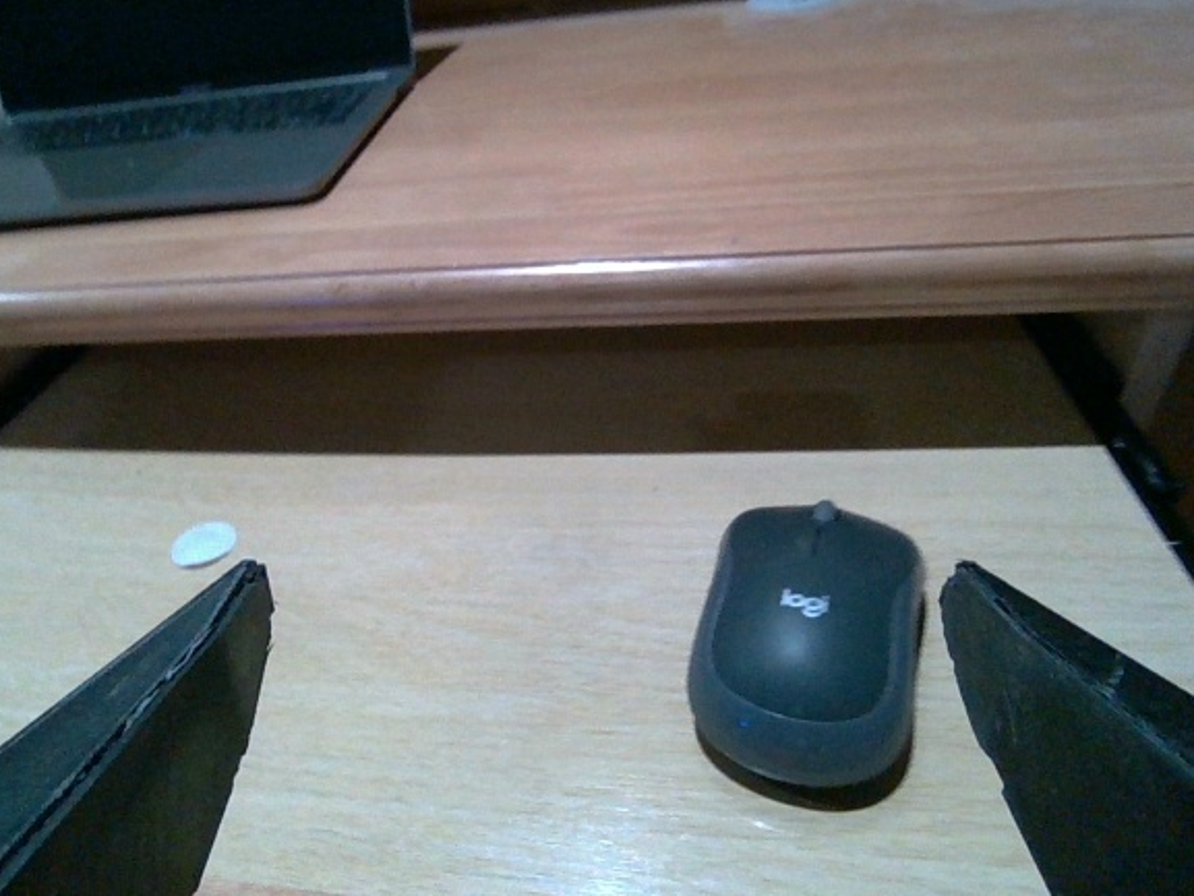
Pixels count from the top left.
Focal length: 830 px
Please check if the mouse at pixel (806, 640)'s width goes beyond 9 centimeters. Reply YES or NO.
NO
How long is the mouse at pixel (806, 640), as best you can tell? (in cm) Just the number.
8.0
i need the depth for the mouse at pixel (806, 640)
(in cm) Just the number.
20.7
Please compute the straight-line distance between the pulled-out light wood tray at pixel (472, 628) and the mouse at pixel (806, 640). (in cm) Just the number.
11.0
